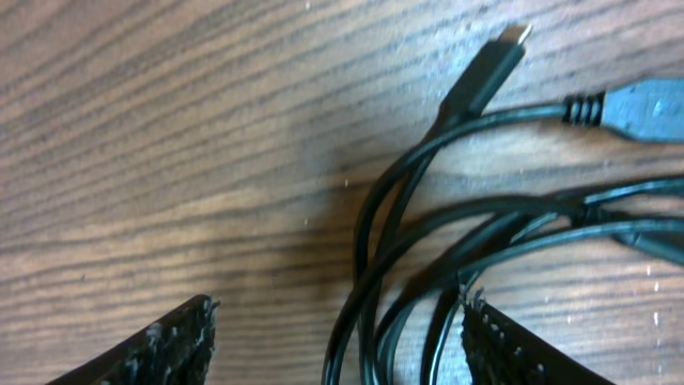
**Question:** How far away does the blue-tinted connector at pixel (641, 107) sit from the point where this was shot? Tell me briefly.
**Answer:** About 3.9 in.

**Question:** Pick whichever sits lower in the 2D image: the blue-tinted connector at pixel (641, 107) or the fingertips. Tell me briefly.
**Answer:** The fingertips are lower in the 2D image.

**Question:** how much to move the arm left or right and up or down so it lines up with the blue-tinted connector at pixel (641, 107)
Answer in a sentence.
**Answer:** I'd say 3.4 in right and 2.0 in up.

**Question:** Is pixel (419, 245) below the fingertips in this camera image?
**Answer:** No.

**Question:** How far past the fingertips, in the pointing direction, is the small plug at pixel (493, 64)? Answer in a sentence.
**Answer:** I'd say 1.6 in.

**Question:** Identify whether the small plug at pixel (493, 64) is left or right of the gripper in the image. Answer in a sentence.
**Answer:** It's right for the small plug at pixel (493, 64).

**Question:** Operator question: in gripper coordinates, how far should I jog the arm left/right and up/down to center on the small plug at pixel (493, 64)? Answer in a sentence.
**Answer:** You'd move 1.8 in right and 2.4 in up.

